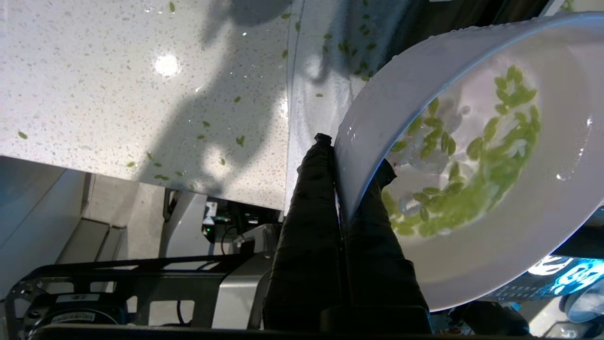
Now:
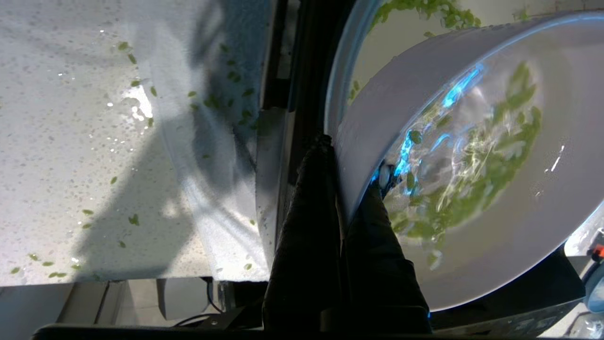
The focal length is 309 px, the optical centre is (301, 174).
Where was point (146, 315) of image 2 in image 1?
hidden
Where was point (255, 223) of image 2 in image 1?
hidden
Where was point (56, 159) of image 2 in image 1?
[199, 68]
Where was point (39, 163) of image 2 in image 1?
[185, 68]
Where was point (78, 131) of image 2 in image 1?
[224, 48]
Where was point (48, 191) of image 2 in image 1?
[182, 97]
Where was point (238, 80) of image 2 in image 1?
[363, 34]
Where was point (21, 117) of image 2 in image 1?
[186, 23]
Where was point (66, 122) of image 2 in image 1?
[218, 37]
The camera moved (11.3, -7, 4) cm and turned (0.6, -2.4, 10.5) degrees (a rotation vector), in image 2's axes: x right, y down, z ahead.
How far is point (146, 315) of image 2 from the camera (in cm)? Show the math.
In image 1: hidden, so can't triangulate
Estimated depth ≈ 144.6 cm
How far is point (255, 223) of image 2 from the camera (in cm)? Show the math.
In image 1: hidden, so can't triangulate
Estimated depth ≈ 36.3 cm
